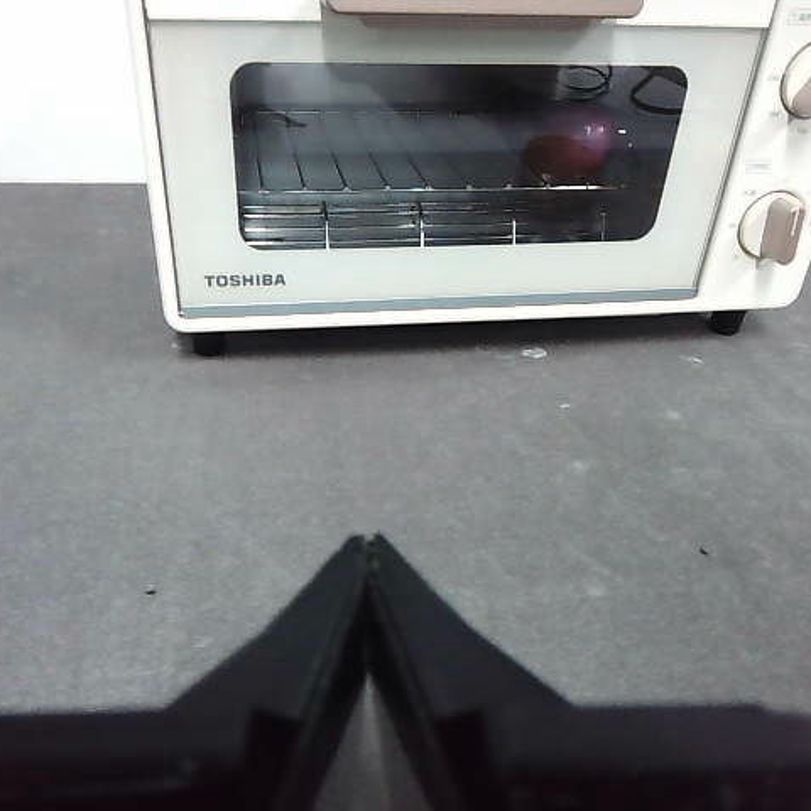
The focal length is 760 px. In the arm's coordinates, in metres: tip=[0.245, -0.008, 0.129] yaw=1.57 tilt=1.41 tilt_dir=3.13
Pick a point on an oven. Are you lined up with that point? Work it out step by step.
Oven: pixel (470, 279)
Spot straight below the gripper: below the image
Error right in the image ≈ 0.059 m
Error up in the image ≈ 0.305 m
Image right, in the arm's axes = (cos(yaw), sin(yaw)) = (cos(1.57), sin(1.57)) = (0.001, 1.000)
Image up, in the arm's axes = (-sin(yaw), cos(yaw)) = (-1.000, 0.001)
Move = error right · image right + error up · image up = 0.059 · (0.001, 1.000) + 0.305 · (-1.000, 0.001) = (-0.305, 0.059) m
Target = tip + move = (0.245, -0.008) + (-0.305, 0.059) = (-0.060, 0.051) m
Distance to move = √((-0.305)² + 0.059²) = 0.311 m
Lined up (within 0.02 m)? 0.311 ≥ 0.02, so no
